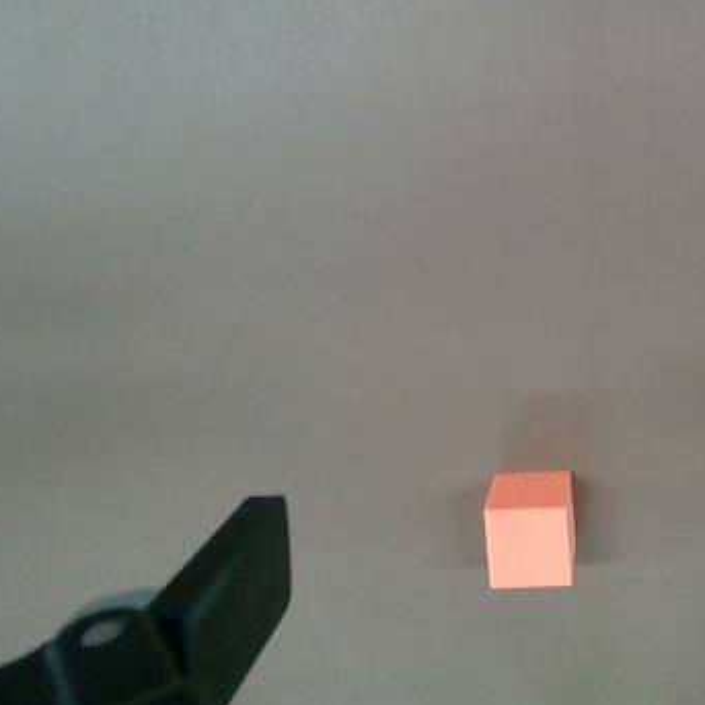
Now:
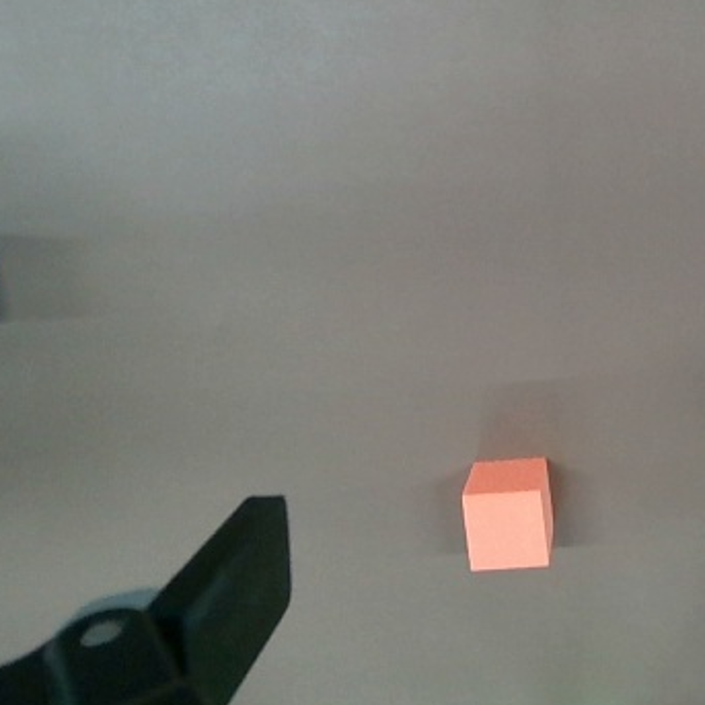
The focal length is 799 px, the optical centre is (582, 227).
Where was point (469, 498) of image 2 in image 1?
[491, 513]
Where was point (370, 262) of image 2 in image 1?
[393, 263]
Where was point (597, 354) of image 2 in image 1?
[626, 365]
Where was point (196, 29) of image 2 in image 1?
[218, 15]
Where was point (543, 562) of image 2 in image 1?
[566, 581]
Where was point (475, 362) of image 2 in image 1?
[500, 371]
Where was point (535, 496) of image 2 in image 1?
[559, 511]
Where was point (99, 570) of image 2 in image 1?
[102, 574]
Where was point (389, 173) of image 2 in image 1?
[416, 171]
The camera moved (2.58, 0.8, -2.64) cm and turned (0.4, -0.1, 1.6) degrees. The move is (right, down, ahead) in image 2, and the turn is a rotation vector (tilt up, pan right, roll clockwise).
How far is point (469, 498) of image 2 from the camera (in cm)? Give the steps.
In image 1: (491, 513)
Lens distortion: small
With the camera's turn undone = (491, 513) rotated by (-0.4, 0.1, -1.6) degrees = (500, 522)
Parallax in x = 500 − 469 = 31 px
Pixels from centre = 500 − 582 = -82 px
Depth = (focal length × move right − pixels from centre × move ahead) / parallax = (799 × 2.58 − (-82) × (-2.64)) / 31 = (2061.42 − 216.48) / 31 = 1844.94 / 31 = 59.5 cm
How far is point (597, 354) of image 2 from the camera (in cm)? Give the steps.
In image 1: (626, 365)
Lens distortion: small
With the camera's turn undone = (626, 365) rotated by (-0.4, 0.1, -1.6) degrees = (631, 369)
Parallax in x = 631 − 597 = 34 px
Pixels from centre = 631 − 582 = 49 px
Depth = (focal length × move right − pixels from centre × move ahead) / parallax = (799 × 2.58 − 49 × (-2.64)) / 34 = (2061.42 − (-129.36)) / 34 = 2190.78 / 34 = 64.4 cm
